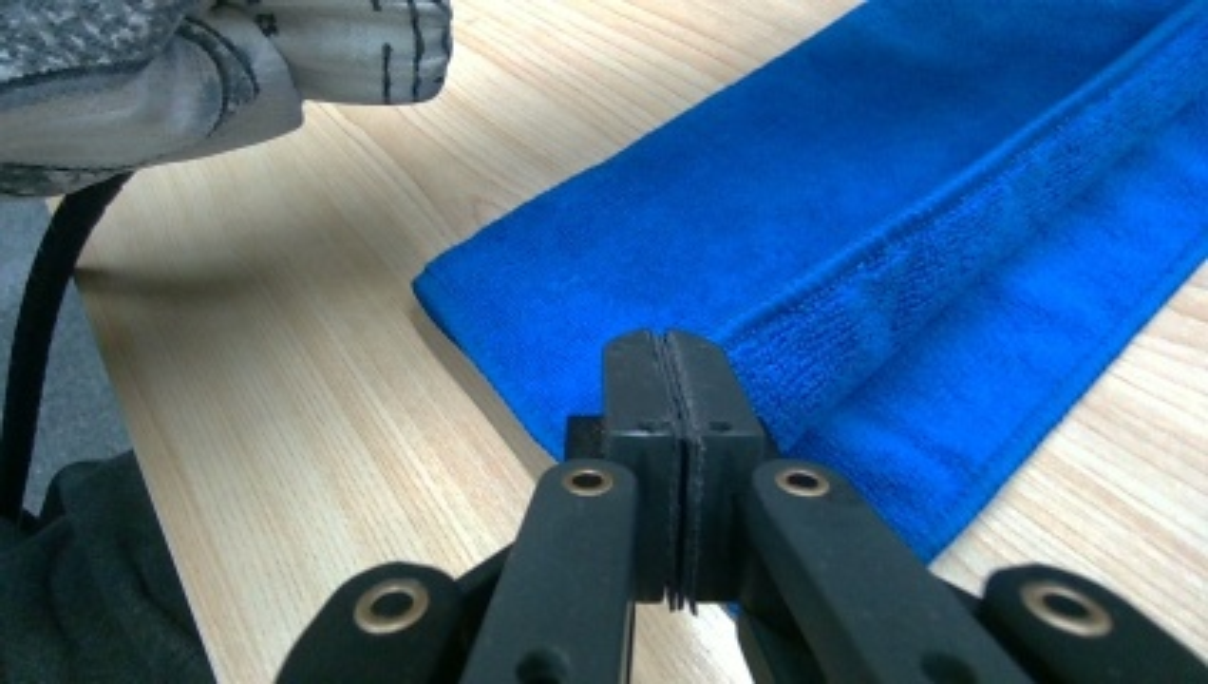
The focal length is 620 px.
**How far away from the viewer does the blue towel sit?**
about 15.8 centimetres

